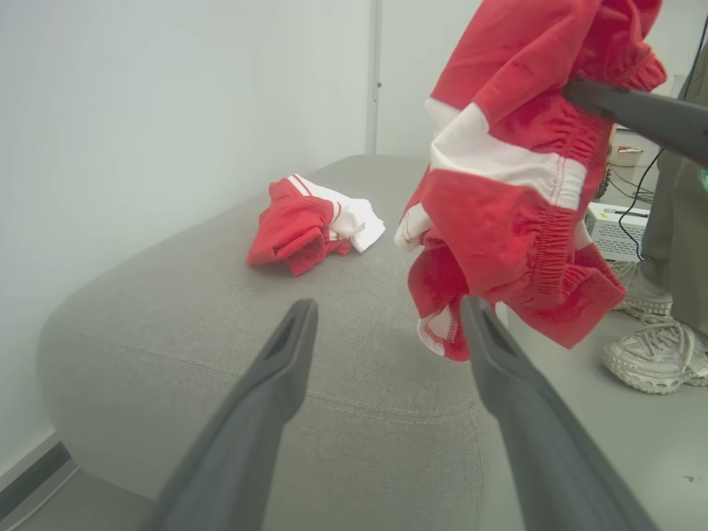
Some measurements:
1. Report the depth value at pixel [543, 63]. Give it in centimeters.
about 17 cm
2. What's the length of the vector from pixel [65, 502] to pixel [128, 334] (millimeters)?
about 407 mm
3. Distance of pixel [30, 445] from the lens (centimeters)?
about 59 cm
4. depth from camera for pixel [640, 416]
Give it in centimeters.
about 64 cm
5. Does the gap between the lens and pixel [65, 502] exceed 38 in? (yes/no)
no
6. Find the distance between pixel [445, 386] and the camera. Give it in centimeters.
about 32 cm
